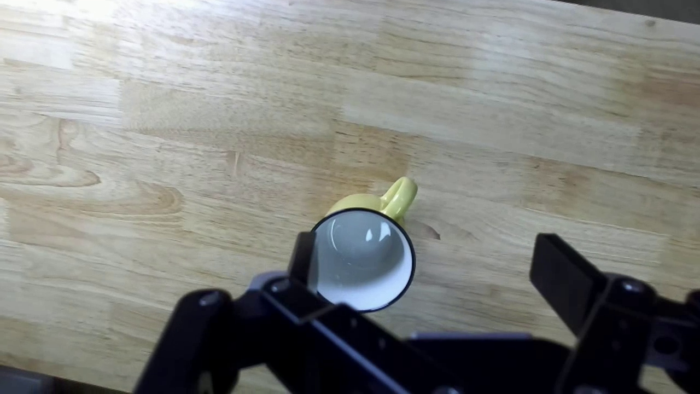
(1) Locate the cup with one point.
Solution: (363, 262)
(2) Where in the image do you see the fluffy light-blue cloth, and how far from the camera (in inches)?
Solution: Not found
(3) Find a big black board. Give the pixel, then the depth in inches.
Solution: No big black board in view
